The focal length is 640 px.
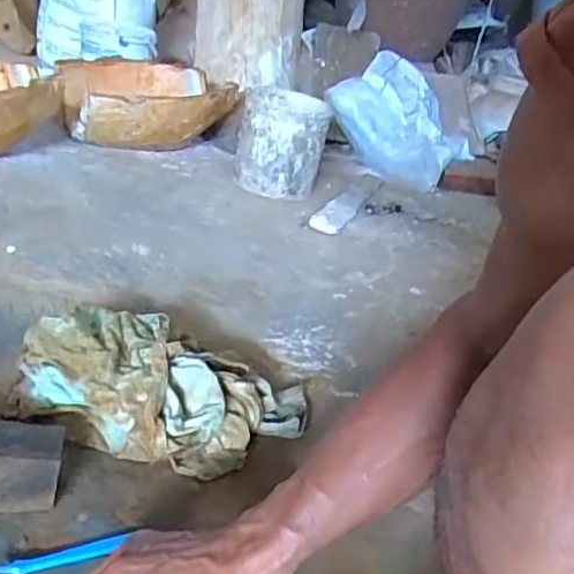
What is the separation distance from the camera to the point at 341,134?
155.8 cm

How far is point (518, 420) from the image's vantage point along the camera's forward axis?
149mm

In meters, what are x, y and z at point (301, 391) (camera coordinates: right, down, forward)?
(0.017, 0.122, 0.753)

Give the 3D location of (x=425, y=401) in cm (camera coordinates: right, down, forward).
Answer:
(9.3, 7.7, 43.2)

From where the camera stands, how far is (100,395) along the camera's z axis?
0.624 metres

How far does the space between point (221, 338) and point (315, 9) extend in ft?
4.399

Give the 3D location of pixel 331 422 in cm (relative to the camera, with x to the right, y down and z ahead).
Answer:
(5.3, 16.1, 76.2)

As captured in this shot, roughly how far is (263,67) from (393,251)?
680 millimetres

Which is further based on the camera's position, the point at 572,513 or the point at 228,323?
the point at 228,323

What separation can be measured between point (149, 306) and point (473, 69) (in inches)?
57.16

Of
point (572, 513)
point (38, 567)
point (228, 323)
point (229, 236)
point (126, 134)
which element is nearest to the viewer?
point (572, 513)

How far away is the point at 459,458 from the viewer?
6.85 inches

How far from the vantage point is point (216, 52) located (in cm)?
157.4

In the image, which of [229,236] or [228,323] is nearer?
[228,323]

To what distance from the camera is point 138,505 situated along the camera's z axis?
584mm

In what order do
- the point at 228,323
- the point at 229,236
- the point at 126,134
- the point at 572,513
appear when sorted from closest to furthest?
1. the point at 572,513
2. the point at 228,323
3. the point at 229,236
4. the point at 126,134

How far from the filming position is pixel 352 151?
1585 millimetres

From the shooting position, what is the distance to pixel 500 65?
79.42 inches

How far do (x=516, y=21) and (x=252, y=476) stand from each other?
219.9 cm

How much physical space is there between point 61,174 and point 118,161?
0.126 m

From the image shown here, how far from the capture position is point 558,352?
5.70 inches

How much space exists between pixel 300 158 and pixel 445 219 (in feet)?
1.166
